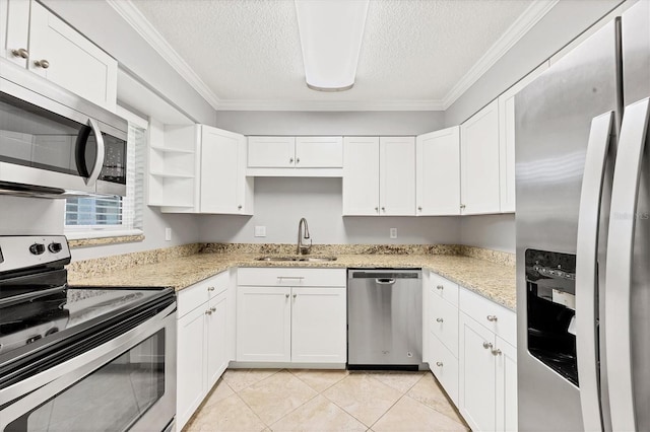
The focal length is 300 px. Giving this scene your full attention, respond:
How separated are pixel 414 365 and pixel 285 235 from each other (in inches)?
67.5

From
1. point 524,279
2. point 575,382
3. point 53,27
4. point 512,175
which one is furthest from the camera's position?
point 512,175

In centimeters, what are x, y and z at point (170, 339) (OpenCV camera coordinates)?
(-76, 61, 146)

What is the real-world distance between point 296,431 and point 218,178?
82.3 inches

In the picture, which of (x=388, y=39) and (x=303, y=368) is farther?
(x=303, y=368)

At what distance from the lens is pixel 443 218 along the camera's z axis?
10.3 feet

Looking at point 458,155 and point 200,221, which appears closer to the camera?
point 458,155

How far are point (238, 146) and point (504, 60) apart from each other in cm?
231

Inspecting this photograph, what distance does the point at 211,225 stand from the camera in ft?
10.5

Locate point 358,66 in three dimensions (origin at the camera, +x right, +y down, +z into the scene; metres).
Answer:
(0.26, -1.20, 2.38)

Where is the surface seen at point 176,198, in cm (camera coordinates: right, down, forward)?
(-133, -16, 265)

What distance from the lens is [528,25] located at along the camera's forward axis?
5.93 feet

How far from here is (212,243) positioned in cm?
320

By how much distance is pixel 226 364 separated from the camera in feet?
7.77

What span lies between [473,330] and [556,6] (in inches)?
72.0

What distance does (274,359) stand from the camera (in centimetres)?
246

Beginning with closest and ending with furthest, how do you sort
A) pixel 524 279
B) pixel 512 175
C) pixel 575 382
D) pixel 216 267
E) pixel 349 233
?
1. pixel 575 382
2. pixel 524 279
3. pixel 512 175
4. pixel 216 267
5. pixel 349 233

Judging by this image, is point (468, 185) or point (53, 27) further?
point (468, 185)

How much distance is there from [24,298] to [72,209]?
0.83 meters

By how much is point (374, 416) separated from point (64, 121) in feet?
7.28

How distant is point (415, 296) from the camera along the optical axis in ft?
8.02

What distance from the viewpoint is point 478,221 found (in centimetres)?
274

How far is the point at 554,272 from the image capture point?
31.2 inches
